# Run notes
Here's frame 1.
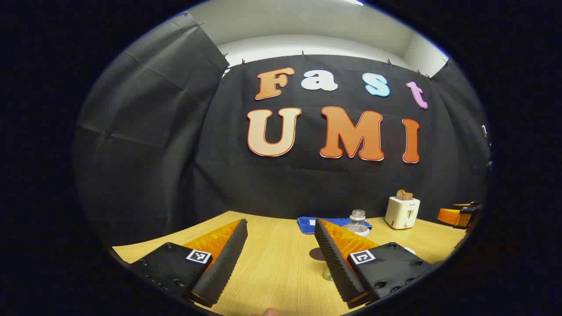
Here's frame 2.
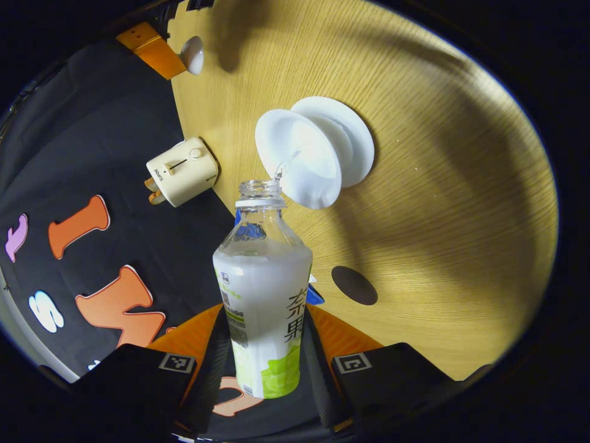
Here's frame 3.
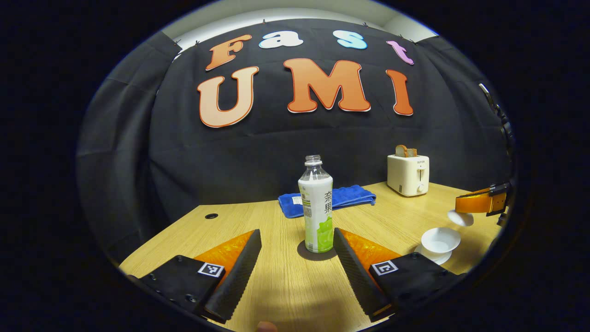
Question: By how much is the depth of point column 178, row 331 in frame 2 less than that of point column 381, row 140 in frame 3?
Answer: 50.0 centimetres

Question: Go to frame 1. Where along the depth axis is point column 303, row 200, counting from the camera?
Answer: 69.7 centimetres

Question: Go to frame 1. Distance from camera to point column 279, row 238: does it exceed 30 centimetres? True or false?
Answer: true

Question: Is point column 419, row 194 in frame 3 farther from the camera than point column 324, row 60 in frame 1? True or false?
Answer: false

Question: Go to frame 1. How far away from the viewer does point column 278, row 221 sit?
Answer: 67.6 centimetres

